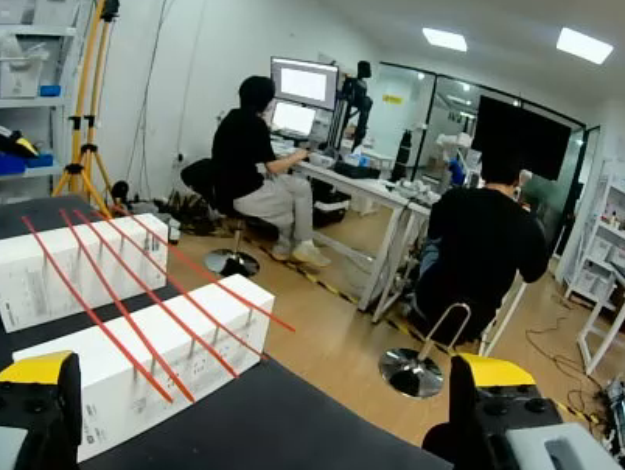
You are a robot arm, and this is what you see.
Need the camera-distance difference: the point at (327, 374) minus the point at (504, 184). Give it in meters. Round it. Digits only. 0.3
Assess if the point at (457, 313) is at a larger distance from the camera than the point at (128, 181). No.
Camera distance of the point at (103, 115)? Give it in meters. Round it. Digits only. 2.0
